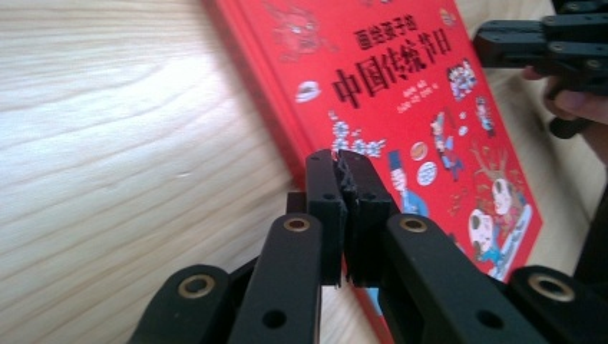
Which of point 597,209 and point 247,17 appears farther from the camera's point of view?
point 597,209

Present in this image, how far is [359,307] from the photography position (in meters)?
0.129

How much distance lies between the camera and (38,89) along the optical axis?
8.2 centimetres

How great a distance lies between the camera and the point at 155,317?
5.1cm

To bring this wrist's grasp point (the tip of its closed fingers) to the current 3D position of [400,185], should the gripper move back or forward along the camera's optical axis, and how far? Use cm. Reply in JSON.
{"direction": "forward", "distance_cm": 2.9}

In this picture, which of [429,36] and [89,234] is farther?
[429,36]

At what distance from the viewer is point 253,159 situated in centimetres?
11.6

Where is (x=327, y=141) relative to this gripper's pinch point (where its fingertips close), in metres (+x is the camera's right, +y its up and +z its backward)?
(-0.001, 0.018, -0.003)

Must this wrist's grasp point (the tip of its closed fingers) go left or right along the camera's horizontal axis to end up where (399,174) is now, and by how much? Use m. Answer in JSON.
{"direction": "right", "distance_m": 0.034}

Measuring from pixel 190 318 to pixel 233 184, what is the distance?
6.3 centimetres

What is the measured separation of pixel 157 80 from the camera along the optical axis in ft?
0.330

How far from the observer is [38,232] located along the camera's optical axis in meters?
0.078

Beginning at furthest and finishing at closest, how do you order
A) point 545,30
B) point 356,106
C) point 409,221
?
point 545,30, point 356,106, point 409,221

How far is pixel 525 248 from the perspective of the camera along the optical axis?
8.23 inches

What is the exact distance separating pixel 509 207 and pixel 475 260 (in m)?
0.060

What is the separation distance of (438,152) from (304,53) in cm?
9.5

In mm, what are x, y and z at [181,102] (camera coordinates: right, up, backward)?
(-41, 23, -104)

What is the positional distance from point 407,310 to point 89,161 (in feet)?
0.298

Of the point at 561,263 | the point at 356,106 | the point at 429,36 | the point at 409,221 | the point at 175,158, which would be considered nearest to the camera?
the point at 409,221

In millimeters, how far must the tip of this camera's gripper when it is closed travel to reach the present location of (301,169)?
13

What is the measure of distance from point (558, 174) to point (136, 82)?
373 millimetres

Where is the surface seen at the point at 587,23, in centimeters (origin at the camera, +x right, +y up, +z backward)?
(19.0, 9.9, -20.7)

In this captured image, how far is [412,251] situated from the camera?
63 millimetres

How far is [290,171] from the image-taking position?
0.113 meters

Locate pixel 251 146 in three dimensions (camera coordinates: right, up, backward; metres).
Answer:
(-0.019, 0.009, -0.117)

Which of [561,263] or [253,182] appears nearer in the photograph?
[253,182]

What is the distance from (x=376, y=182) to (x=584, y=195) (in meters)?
0.396
